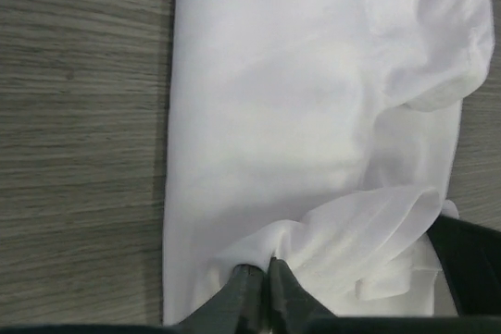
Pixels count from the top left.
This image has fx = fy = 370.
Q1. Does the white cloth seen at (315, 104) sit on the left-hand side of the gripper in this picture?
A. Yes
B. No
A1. B

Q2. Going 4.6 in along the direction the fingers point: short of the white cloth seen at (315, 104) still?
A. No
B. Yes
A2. A

